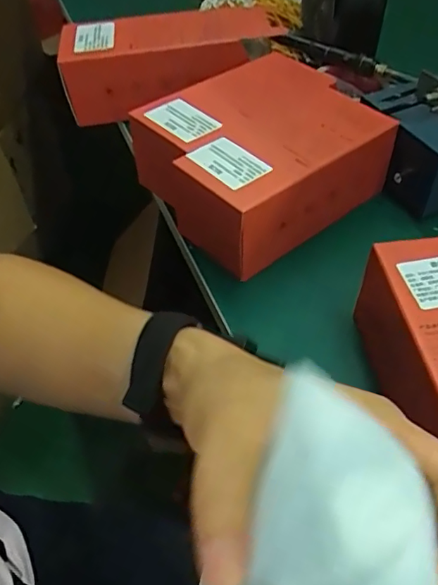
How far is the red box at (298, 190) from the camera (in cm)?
46.1
